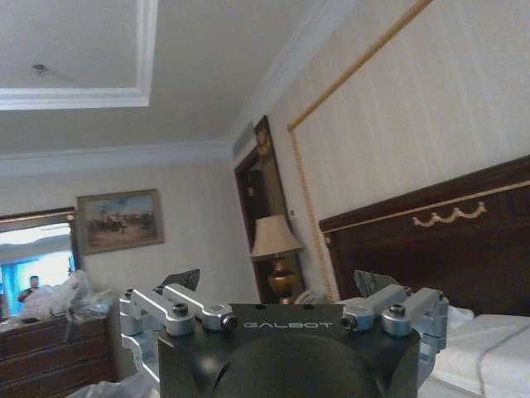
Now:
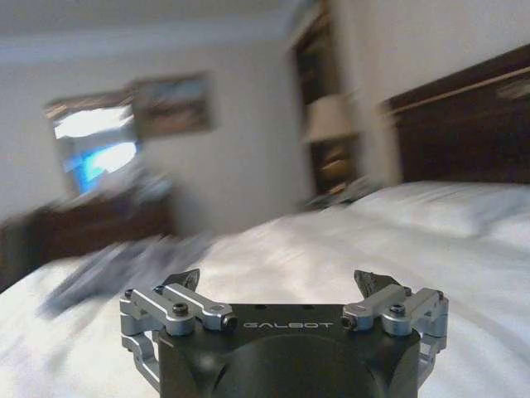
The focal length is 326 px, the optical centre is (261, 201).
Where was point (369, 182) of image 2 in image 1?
[314, 297]
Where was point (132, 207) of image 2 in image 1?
[64, 333]
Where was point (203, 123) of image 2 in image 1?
[150, 237]
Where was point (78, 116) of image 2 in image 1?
[14, 233]
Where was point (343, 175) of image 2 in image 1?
[289, 288]
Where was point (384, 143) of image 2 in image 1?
[323, 258]
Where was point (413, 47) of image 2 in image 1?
[338, 180]
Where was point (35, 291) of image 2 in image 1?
out of view
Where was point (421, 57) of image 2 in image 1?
[345, 188]
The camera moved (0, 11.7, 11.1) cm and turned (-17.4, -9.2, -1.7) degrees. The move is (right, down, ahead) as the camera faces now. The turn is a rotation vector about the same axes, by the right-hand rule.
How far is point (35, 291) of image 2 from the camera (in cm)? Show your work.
In image 1: out of view, so can't triangulate
Depth ≈ 122.0 cm
